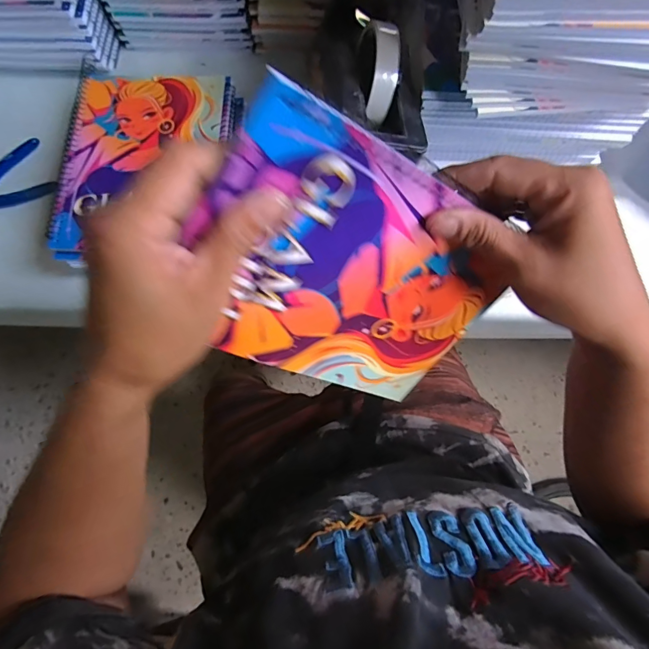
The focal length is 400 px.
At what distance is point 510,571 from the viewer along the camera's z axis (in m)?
0.218

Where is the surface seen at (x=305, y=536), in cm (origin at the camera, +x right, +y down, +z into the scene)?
(-1.2, 13.7, 26.5)

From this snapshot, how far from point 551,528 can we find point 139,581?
120.2 cm

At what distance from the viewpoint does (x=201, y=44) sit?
469 millimetres

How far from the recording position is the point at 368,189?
0.610ft

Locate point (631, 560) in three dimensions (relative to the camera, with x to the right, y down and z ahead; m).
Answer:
(0.187, 0.143, 0.248)

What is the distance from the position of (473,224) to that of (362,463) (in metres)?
0.292

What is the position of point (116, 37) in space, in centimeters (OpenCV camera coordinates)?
(-24.7, -34.1, 47.0)

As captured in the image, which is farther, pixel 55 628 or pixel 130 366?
pixel 55 628

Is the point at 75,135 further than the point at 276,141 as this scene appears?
Yes

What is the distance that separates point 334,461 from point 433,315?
224 millimetres

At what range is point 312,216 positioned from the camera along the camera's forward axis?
191 mm

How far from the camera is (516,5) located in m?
0.242

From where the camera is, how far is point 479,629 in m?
0.200

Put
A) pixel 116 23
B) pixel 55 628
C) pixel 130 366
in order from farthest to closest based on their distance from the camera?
1. pixel 116 23
2. pixel 55 628
3. pixel 130 366

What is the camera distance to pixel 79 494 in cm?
21.9

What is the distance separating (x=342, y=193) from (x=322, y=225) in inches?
0.73

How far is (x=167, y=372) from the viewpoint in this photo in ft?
0.604

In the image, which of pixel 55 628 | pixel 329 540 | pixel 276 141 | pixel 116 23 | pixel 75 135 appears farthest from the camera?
pixel 116 23

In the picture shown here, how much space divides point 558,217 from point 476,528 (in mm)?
190

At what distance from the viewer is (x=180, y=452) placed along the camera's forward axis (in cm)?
120.3

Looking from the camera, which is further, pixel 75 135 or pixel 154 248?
pixel 75 135

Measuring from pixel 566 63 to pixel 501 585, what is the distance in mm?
336
